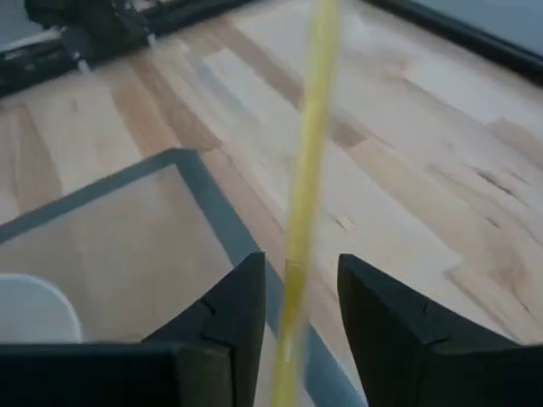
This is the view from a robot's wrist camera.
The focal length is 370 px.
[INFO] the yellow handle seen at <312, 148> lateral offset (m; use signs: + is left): -0.033
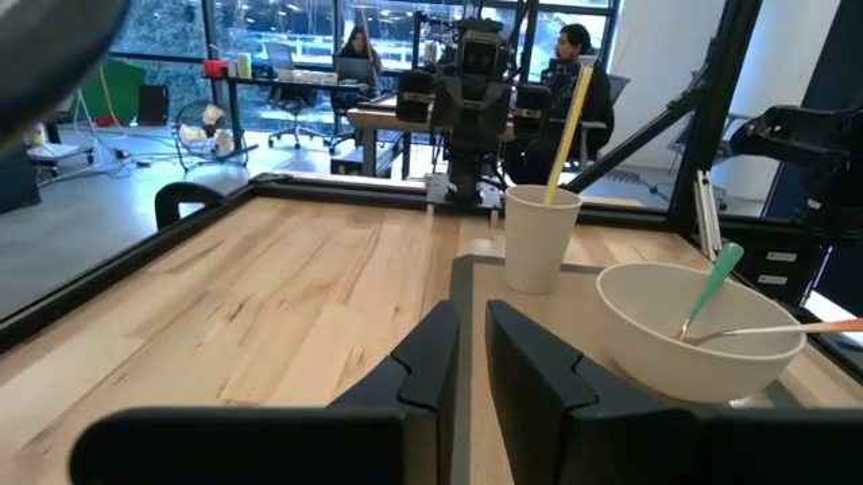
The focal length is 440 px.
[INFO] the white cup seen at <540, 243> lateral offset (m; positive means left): -0.106
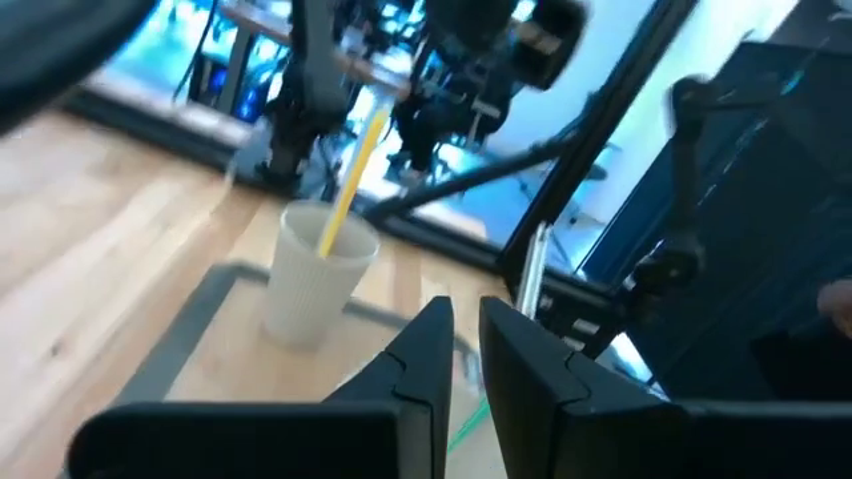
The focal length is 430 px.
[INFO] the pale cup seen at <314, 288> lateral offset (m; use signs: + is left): +0.104
